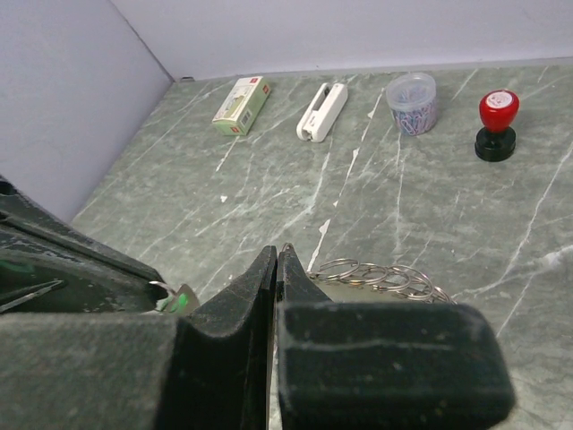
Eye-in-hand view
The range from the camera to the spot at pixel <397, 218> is 0.409 m.
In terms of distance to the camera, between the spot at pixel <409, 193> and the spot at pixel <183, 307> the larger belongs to the spot at pixel <409, 193>.
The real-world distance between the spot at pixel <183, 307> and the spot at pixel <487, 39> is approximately 0.533 m.
